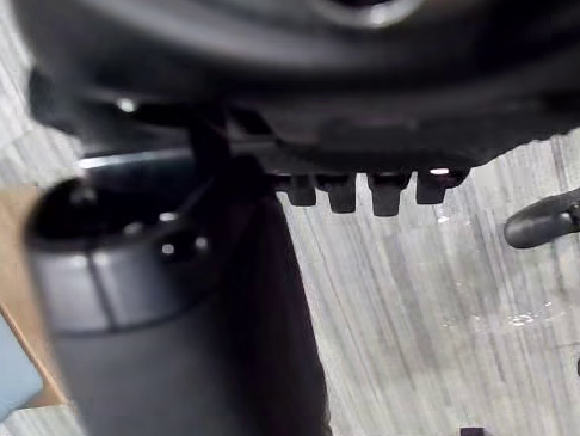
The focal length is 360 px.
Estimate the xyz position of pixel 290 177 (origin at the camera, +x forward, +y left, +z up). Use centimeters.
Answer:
(8.1, 0.0, 0.9)

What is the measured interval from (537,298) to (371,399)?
44.3cm

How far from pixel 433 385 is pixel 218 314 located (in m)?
0.842

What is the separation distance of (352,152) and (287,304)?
28 mm

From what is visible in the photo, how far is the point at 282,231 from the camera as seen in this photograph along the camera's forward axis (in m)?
0.066

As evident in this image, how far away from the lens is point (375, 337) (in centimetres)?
75.8

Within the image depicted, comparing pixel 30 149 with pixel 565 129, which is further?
pixel 30 149

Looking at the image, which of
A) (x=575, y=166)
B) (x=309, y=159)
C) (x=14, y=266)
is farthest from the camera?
(x=14, y=266)

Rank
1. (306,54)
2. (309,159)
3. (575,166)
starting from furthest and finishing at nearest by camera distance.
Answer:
(575,166), (309,159), (306,54)

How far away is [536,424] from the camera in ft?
2.223

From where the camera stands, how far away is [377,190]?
0.114 meters

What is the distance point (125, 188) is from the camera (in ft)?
0.179

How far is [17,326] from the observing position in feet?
2.986

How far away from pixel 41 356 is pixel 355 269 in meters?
0.807

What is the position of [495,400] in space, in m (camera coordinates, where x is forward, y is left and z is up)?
(0.696, -0.437, -0.388)

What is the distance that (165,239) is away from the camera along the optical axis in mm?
47

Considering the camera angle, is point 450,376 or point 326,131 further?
point 450,376

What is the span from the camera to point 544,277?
0.599 m

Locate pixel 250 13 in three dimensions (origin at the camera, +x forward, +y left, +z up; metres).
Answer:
(0.041, 0.004, 0.022)

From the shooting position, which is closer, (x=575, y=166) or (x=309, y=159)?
(x=309, y=159)

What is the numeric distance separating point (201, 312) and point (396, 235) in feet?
2.136

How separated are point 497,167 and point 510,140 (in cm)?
60.6

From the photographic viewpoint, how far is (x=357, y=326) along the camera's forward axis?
76.8cm
